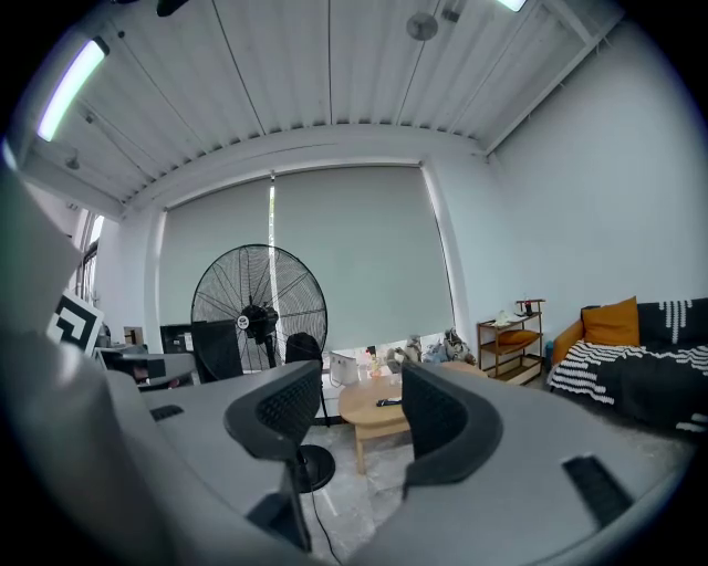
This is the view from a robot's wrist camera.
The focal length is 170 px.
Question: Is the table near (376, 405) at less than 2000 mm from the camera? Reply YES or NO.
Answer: YES

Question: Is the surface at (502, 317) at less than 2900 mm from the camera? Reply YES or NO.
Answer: YES

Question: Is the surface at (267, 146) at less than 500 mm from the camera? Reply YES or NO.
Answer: NO

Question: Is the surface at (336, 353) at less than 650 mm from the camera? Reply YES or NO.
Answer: NO

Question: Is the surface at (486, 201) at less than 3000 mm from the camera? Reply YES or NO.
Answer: YES

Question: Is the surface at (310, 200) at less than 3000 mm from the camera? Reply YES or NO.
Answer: YES

